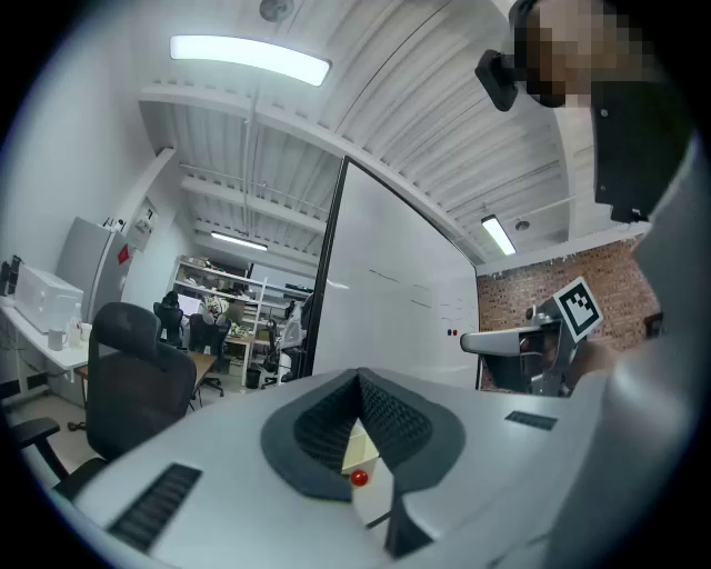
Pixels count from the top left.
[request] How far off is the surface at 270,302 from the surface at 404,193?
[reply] approximately 3.73 m
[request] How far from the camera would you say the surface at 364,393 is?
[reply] approximately 0.09 m
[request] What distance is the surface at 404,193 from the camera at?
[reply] approximately 1.97 m
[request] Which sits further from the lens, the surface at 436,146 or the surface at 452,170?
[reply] the surface at 452,170
